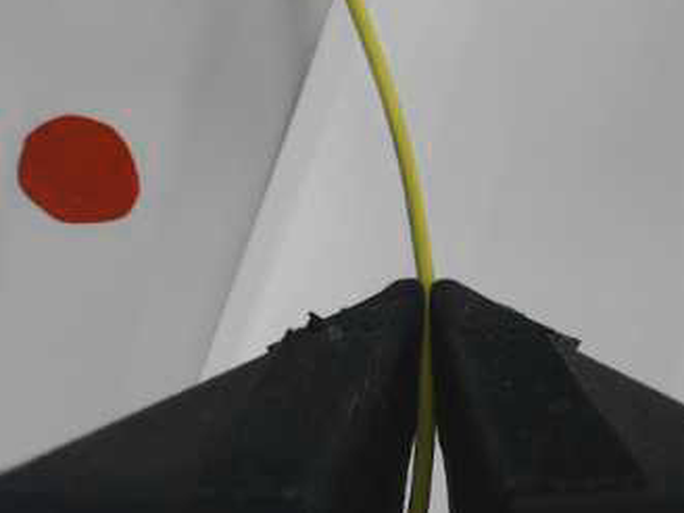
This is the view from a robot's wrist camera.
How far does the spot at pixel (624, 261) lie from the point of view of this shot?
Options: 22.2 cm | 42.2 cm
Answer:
22.2 cm
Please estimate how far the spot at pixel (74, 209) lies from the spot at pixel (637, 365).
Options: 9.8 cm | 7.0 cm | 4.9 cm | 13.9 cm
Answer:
9.8 cm
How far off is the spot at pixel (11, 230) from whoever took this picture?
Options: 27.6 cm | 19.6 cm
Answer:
19.6 cm
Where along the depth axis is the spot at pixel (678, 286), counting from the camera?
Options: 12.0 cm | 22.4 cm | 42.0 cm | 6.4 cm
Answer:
22.4 cm
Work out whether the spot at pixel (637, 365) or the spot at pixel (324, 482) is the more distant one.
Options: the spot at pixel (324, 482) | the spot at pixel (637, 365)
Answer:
the spot at pixel (637, 365)
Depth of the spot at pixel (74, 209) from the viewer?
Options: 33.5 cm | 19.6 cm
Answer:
19.6 cm
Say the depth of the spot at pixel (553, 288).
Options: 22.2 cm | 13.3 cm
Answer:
22.2 cm
